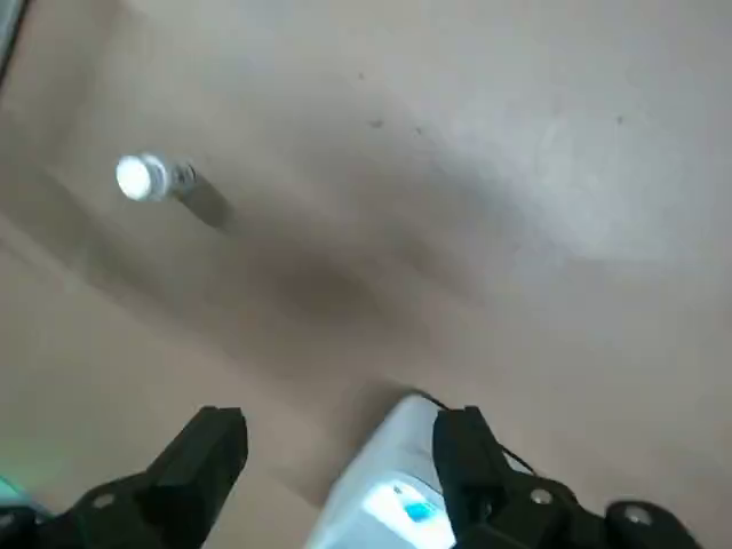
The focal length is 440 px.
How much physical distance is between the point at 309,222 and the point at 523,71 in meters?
0.20

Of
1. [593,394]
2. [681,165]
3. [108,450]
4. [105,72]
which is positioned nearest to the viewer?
[681,165]

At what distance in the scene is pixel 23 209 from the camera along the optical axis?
1.424 feet

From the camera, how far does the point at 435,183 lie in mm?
342

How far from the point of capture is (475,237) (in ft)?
1.13

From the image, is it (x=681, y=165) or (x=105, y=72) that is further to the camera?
(x=105, y=72)

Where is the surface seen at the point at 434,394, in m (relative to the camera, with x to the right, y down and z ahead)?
(0.056, 0.099, 0.381)

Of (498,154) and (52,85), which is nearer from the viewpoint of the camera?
(498,154)

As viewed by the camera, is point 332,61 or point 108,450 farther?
point 108,450

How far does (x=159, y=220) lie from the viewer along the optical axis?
0.40 m

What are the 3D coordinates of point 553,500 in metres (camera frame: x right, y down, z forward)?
(0.038, 0.046, 0.091)

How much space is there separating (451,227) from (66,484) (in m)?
0.52

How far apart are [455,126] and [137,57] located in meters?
0.28

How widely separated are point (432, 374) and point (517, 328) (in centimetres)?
8.0

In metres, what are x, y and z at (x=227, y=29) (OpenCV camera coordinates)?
(-0.114, -0.201, 0.352)

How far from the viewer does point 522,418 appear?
1.208 feet

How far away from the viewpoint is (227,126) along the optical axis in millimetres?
369

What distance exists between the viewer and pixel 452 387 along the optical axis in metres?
0.38

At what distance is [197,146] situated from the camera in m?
0.38

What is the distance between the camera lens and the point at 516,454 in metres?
0.38

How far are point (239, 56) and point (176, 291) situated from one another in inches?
8.45

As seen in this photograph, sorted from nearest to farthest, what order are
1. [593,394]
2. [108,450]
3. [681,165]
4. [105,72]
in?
[681,165], [593,394], [105,72], [108,450]

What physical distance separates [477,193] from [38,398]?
1.685 ft
